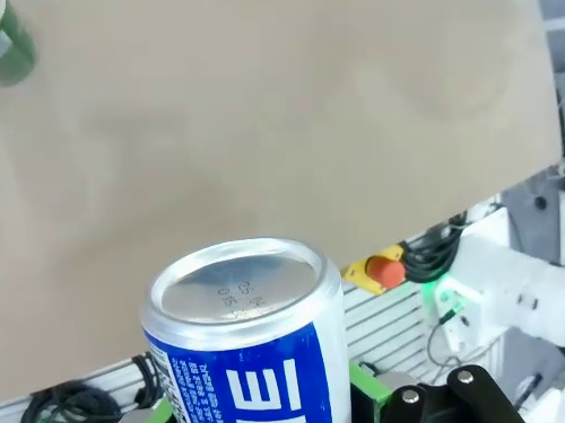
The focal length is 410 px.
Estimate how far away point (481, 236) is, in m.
0.642
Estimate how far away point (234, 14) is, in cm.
34.8
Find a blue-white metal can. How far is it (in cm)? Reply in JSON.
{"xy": [244, 314], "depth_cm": 8.7}
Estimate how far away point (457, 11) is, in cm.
42.6
